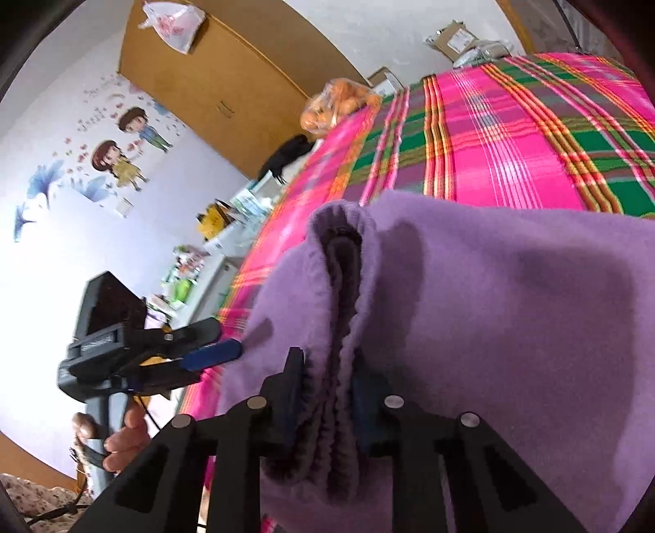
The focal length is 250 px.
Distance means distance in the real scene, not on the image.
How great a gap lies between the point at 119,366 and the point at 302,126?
36.32 inches

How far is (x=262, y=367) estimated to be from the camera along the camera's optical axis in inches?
6.91

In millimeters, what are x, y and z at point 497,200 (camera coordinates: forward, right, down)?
(137, 120, -61)

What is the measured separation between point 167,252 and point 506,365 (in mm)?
1534

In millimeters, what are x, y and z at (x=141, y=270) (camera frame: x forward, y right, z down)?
(1137, -1030, -97)

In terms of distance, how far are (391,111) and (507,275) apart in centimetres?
40.7

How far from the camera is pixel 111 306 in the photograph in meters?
0.17

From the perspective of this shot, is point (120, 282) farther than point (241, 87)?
No

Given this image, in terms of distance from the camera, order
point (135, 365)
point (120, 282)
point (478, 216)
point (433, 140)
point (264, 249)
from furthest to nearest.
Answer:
point (264, 249) → point (433, 140) → point (120, 282) → point (135, 365) → point (478, 216)

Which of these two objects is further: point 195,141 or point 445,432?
point 195,141

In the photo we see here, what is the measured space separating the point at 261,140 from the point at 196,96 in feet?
1.61

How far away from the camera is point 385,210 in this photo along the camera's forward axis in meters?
0.17

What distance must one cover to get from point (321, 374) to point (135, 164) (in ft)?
5.41

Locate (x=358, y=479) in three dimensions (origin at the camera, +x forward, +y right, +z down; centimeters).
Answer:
(9.0, 1.5, 8.7)

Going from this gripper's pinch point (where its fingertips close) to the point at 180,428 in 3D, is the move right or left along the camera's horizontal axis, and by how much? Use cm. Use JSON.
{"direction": "left", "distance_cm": 4.6}

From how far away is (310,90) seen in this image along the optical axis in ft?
2.74

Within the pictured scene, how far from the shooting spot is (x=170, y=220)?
1236mm

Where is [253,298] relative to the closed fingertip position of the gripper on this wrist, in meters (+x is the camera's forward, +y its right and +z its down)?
(0.168, -0.088, -0.024)

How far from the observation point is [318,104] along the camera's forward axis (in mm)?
710

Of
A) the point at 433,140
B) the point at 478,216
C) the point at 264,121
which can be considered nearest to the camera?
the point at 478,216

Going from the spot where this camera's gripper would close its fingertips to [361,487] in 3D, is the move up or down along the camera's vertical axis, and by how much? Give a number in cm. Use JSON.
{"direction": "down", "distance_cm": 5.6}

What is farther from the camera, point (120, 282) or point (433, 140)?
point (433, 140)

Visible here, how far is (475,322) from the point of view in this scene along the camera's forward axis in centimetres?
10.3

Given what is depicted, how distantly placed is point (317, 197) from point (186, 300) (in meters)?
0.97

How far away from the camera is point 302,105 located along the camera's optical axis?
86.5cm

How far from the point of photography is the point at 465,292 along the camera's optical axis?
0.11 metres

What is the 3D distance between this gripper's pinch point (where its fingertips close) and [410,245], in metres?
0.08
